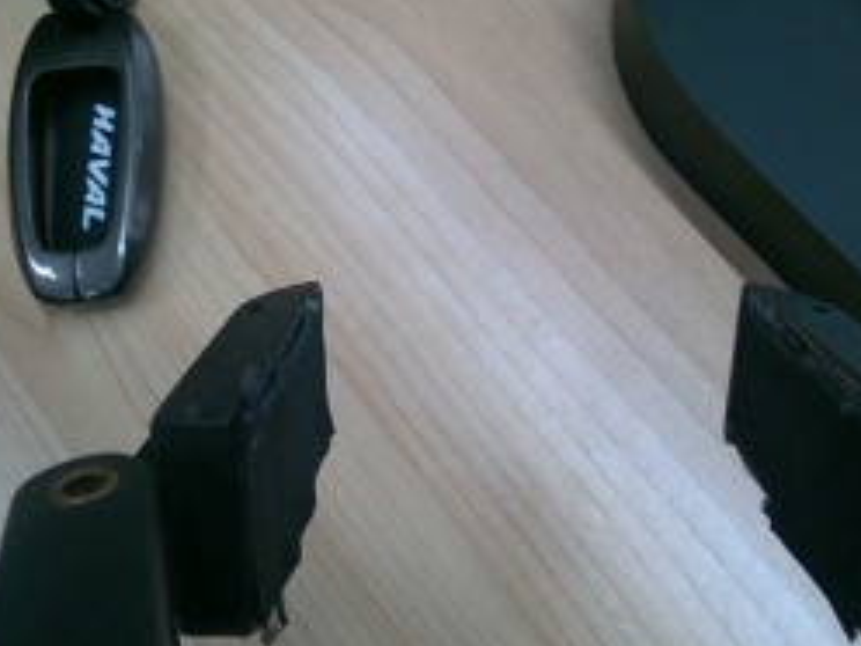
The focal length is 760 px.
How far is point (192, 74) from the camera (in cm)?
23.0
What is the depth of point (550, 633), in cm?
18.0
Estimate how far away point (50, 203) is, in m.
0.20
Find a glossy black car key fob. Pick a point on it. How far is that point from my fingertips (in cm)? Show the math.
Where the fingertips would meet: pixel (523, 338), depth ≈ 11.2 cm
Glossy black car key fob: pixel (88, 95), depth ≈ 20.9 cm
Ahead = object depth − fingertip depth = 20.9 − 11.2 = 9.7 cm
Right of the fingertips ≈ -11.3 cm
Down from the fingertips ≈ -6.2 cm
Straight-line distance = √(ahead² + right² + down²) = √(9.7² + (-11.3)² + (-6.2)²) = 16.1 cm
